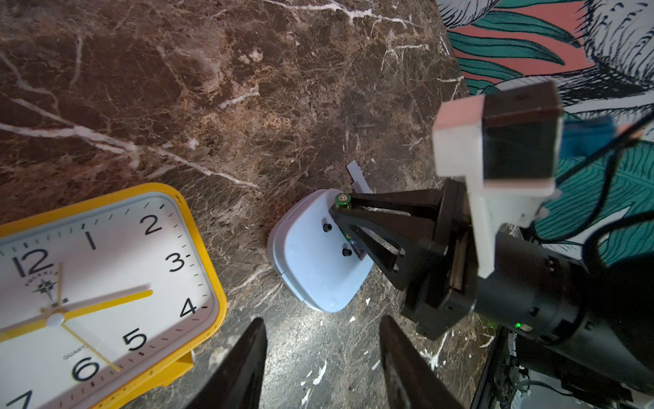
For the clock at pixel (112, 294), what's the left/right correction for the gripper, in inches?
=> Left: 4.7 inches
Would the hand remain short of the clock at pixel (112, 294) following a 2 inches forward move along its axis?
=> No
